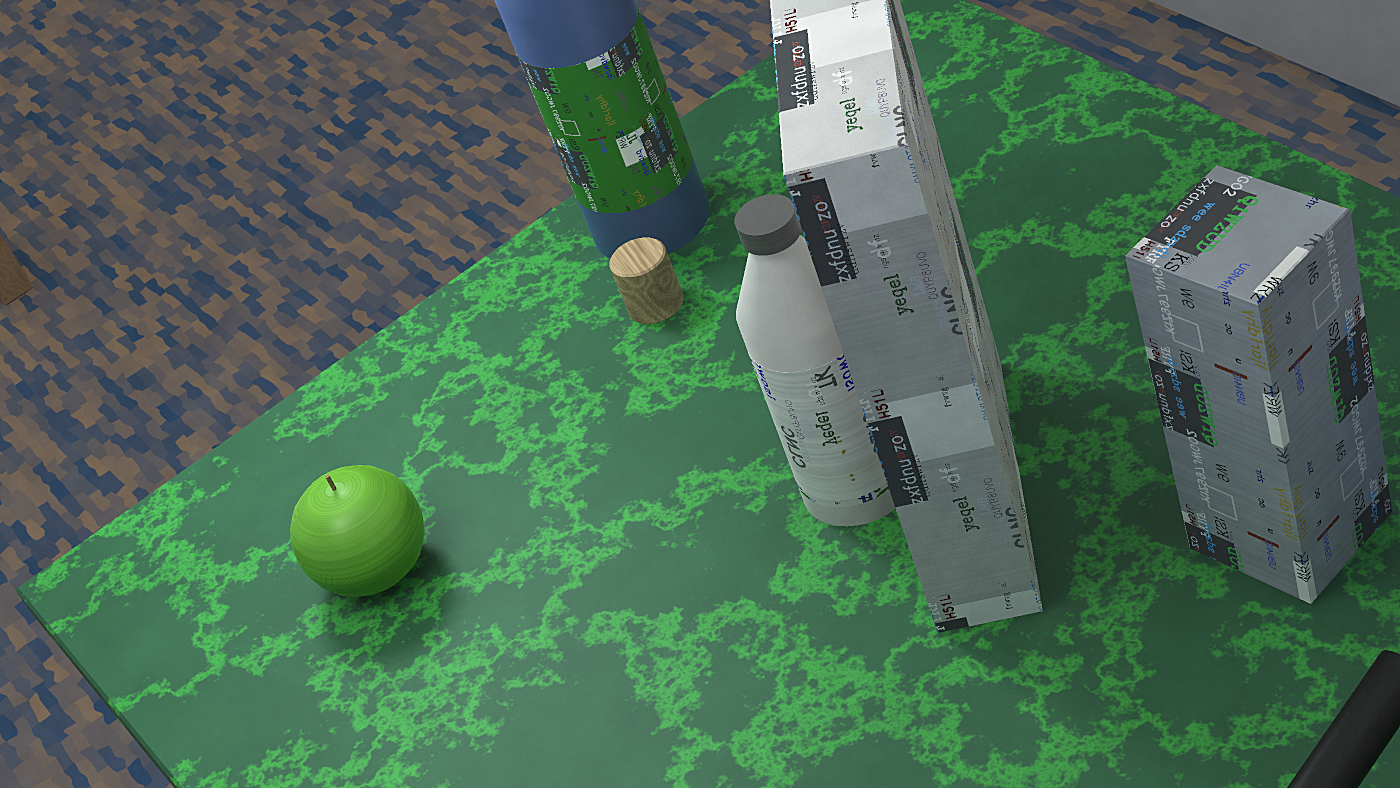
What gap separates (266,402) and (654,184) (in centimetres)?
158.3

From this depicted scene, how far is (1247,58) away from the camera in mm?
2882

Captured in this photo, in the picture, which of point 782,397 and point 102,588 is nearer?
point 782,397

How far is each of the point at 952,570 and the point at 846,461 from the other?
0.319 ft

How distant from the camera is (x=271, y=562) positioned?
138.0 centimetres

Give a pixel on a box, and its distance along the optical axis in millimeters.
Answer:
(1263, 378), 1053 millimeters

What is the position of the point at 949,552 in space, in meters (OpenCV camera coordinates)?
(0.120, 0.076, 1.161)

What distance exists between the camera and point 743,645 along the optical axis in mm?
1232

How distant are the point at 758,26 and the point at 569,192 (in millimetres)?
368

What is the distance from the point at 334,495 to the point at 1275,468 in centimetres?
50.2

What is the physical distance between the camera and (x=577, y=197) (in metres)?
1.472

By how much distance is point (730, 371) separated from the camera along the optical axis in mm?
1386

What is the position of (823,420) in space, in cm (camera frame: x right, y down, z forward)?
(6.2, 1.3, 121.8)

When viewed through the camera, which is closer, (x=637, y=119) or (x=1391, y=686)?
(x=1391, y=686)

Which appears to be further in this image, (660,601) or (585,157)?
(585,157)

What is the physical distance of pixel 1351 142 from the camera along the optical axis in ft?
8.927

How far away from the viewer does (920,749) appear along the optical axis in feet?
3.778

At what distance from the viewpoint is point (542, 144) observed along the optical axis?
3170 mm

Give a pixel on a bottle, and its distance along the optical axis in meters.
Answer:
[805,369], 1.195 meters
